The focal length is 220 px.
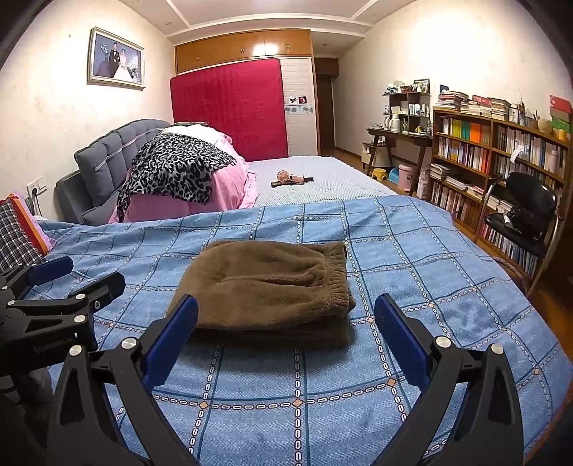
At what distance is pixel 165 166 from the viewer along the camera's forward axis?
1.012m

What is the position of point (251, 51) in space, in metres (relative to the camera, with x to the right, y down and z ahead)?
(-0.566, -3.162, 2.778)

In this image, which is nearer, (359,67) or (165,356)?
(165,356)

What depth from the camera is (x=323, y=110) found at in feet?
17.316

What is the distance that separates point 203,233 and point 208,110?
3205mm

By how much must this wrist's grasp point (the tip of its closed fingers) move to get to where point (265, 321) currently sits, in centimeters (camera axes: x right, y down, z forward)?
(-2.7, 8.5, 16.3)

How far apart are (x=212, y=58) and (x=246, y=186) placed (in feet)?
10.063

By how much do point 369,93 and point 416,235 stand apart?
3999 millimetres

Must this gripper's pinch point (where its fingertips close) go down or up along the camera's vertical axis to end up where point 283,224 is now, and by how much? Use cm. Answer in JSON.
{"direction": "up", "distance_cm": 6.6}

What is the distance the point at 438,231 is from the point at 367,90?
4040mm

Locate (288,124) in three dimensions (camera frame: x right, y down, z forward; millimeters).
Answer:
(80, -1878, 3433)

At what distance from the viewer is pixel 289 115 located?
133.77 inches

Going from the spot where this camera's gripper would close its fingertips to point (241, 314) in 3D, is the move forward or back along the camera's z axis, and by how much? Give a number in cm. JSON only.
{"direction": "forward", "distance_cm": 18.2}

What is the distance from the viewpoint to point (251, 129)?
3154 millimetres

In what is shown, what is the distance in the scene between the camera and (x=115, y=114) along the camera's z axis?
142.3 cm

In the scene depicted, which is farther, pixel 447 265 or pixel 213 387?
pixel 447 265

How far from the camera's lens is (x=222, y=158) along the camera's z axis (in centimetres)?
128.9

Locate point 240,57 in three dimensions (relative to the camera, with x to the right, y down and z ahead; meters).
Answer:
(-0.755, -3.044, 2.818)

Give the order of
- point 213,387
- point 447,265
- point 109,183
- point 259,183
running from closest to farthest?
point 213,387
point 447,265
point 109,183
point 259,183

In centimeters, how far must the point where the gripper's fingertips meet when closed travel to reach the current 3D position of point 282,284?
24.1

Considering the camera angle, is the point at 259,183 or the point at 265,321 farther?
the point at 259,183

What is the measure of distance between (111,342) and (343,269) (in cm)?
47.7

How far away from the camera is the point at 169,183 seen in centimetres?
98.6

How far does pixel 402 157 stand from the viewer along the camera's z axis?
9.149ft

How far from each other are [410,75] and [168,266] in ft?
11.312

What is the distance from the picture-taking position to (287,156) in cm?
346.8

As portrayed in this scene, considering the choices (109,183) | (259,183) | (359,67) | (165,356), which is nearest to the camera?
(165,356)
